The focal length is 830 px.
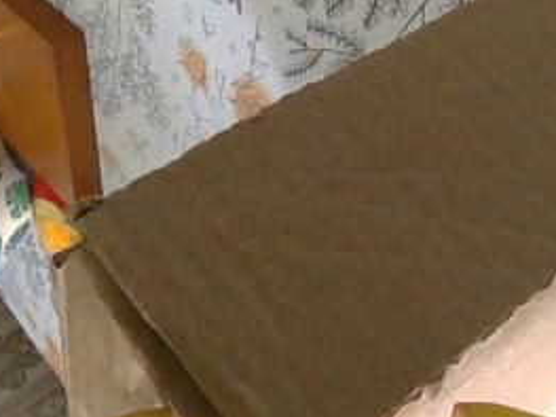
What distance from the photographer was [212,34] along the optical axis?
31.3 centimetres

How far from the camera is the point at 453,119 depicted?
110 mm

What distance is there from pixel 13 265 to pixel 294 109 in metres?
0.67

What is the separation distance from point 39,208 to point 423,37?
1.436 feet

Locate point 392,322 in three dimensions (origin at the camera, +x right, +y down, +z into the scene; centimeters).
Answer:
(1.3, 1.2, 9.1)

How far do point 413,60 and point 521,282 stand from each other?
0.04 m

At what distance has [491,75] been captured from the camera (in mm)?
117

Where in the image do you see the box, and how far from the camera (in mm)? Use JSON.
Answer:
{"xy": [455, 200], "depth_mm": 102}

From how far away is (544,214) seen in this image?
10.2 cm

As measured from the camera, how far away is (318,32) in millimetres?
264

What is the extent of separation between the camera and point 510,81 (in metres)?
0.12

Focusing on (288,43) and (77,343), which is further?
(288,43)

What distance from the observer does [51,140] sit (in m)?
0.45

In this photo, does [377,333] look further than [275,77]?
No

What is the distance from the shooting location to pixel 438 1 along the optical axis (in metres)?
0.22

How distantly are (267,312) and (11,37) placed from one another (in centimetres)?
37.6

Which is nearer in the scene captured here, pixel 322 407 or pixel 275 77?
pixel 322 407

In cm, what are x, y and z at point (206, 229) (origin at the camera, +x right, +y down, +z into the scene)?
(-0.8, 0.2, 9.5)
